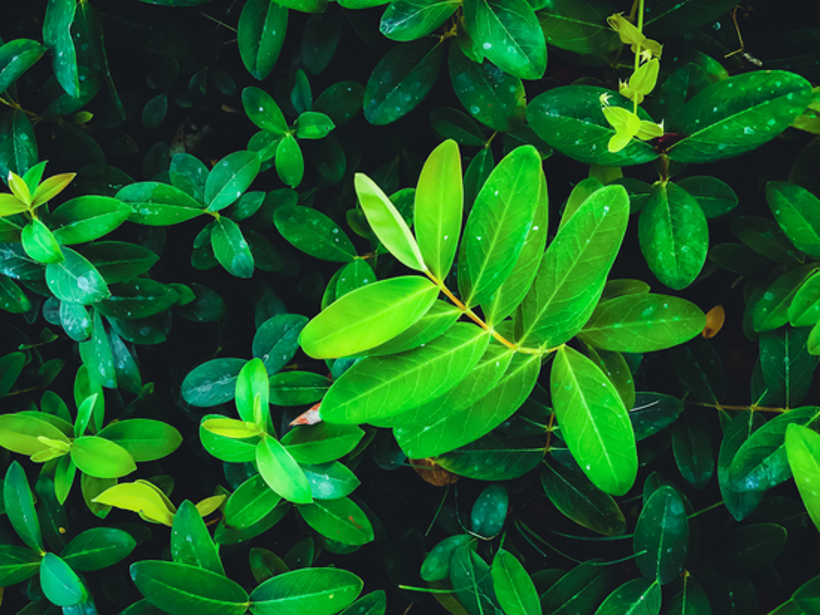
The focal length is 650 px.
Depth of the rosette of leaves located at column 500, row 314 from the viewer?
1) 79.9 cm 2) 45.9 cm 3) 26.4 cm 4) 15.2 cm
3
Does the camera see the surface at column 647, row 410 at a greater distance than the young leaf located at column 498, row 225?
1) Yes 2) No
1
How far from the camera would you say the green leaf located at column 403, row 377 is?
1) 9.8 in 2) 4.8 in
1
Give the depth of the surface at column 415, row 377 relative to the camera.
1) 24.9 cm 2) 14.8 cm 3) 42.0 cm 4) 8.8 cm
1
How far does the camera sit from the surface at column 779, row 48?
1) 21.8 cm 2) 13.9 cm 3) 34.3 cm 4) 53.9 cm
3
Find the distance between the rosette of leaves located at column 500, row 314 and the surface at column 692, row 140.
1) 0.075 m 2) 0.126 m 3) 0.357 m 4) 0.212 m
2
